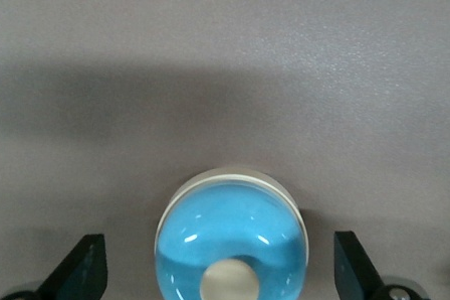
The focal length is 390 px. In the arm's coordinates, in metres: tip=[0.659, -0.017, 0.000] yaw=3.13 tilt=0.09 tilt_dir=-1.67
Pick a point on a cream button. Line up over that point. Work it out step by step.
Cream button: pixel (231, 265)
Where the gripper would land: (219, 240)
Offset right in the picture ≈ 0.006 m
Offset up in the picture ≈ 0.005 m (as if seen from straight overhead; perspective puts the point's pixel below the landing spot)
Picture right, in the arm's axes = (cos(yaw), sin(yaw)) = (cos(3.13), sin(3.13)) = (-1.000, 0.012)
Picture up, in the arm's axes = (-sin(yaw), cos(yaw)) = (-0.012, -1.000)
Move = offset right × picture right + offset up × picture up = 0.006 × (-1.000, 0.012) + 0.005 × (-0.012, -1.000) = (-0.006, -0.005) m
Target = tip + move = (0.659, -0.017) + (-0.006, -0.005) = (0.653, -0.022) m
Length of the move = √((-0.006)² + (-0.005)²) = 0.008 m
Lined up to begin with (within 0.02 m)? 0.008 < 0.02, so yes
